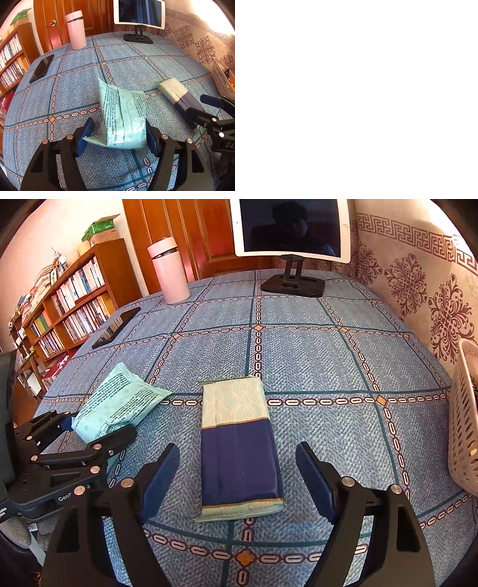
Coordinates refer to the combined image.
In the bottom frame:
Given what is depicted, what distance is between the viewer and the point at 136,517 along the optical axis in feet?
0.171

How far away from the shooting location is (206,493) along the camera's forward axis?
0.348 ft

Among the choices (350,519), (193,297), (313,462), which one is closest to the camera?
(350,519)

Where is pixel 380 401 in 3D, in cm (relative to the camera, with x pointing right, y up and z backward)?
(14.0, -0.5, -14.0)

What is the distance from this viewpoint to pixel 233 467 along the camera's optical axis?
0.376 ft

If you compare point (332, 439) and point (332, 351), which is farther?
point (332, 351)

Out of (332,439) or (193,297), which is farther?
(193,297)

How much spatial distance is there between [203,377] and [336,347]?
163 millimetres

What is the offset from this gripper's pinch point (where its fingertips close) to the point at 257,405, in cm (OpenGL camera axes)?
(1.4, 2.9, -1.5)

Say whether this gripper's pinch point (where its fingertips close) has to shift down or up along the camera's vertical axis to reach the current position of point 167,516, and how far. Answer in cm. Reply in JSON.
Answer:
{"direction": "down", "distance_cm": 5.3}

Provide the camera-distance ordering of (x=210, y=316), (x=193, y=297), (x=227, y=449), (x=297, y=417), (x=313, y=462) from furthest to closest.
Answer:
1. (x=193, y=297)
2. (x=210, y=316)
3. (x=297, y=417)
4. (x=227, y=449)
5. (x=313, y=462)

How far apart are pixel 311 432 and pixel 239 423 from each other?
5.8cm

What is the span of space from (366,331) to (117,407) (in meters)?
0.330

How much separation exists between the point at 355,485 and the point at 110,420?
181mm

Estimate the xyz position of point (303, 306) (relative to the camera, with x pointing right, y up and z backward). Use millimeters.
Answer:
(114, 156, -279)

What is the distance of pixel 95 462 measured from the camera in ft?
0.313

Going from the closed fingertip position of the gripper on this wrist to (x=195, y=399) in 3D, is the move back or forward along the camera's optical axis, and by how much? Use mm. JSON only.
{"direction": "forward", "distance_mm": 49}

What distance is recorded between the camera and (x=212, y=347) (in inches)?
9.09

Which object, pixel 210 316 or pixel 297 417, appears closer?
pixel 297 417

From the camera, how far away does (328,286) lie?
34.3 centimetres

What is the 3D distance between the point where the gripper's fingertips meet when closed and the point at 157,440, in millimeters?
79

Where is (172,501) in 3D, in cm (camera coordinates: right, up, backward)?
(-4.9, -8.0, -11.6)

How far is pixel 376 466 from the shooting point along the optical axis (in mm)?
105

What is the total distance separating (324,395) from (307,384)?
20 mm

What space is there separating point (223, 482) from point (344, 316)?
0.974ft

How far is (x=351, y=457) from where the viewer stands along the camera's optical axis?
4.58 inches

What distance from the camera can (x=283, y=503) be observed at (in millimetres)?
99
